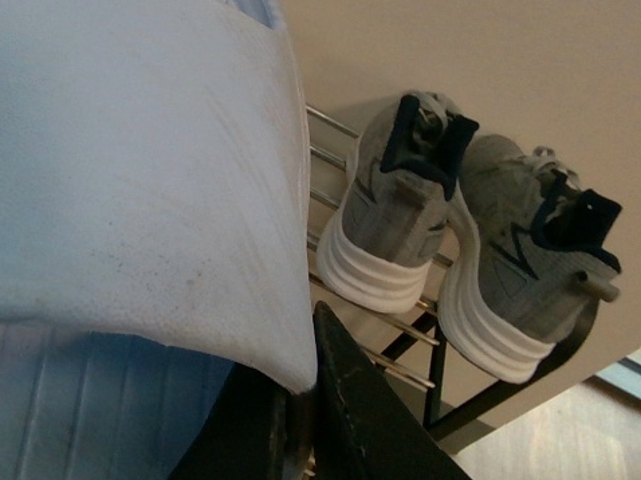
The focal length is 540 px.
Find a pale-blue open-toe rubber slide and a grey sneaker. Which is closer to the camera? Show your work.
Pale-blue open-toe rubber slide: pixel (67, 133), depth ≈ 6.8 cm
Grey sneaker: pixel (380, 242), depth ≈ 35.1 cm
Compare the depths: 6.8 < 35.1
Closer to the camera: pale-blue open-toe rubber slide
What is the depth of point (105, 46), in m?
0.078
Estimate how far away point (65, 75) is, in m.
0.073
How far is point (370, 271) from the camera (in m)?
0.353
